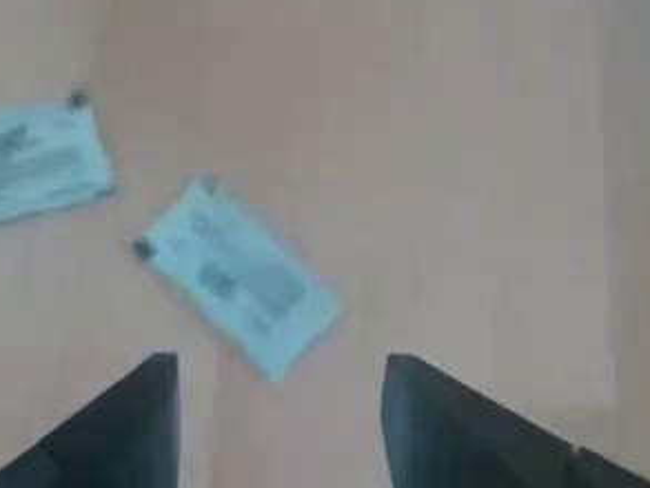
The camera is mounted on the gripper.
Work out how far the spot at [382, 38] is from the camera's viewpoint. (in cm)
26.1 cm
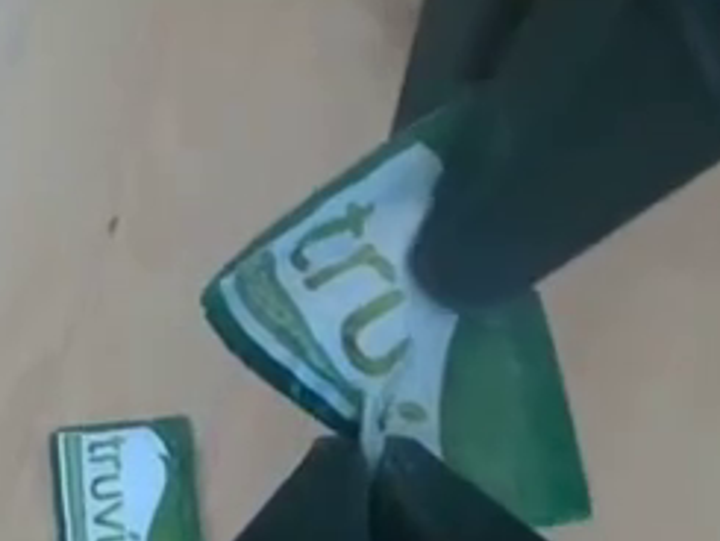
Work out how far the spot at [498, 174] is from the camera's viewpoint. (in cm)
10.1 cm
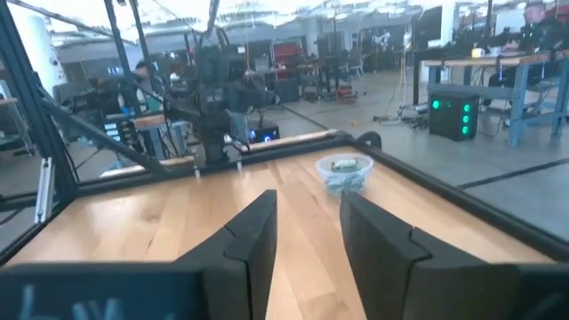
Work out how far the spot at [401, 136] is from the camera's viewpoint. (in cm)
337.1 cm
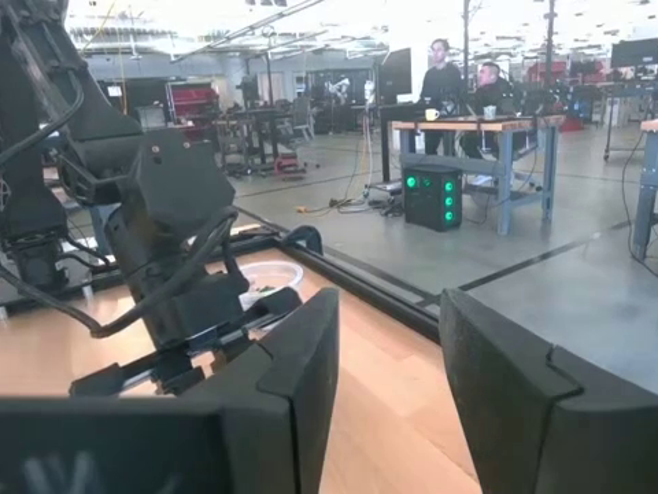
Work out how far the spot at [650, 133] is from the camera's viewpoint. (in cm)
250.5 cm
